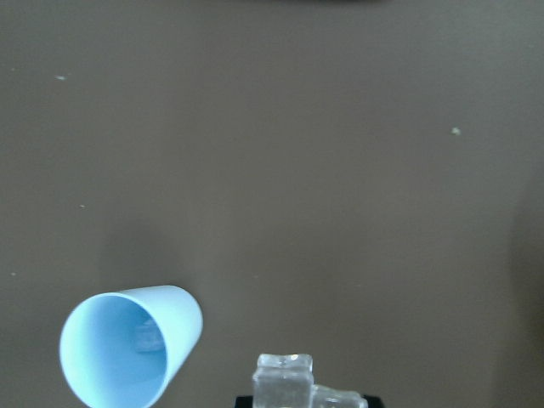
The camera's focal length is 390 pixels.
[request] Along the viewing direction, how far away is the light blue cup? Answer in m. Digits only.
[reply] 0.296
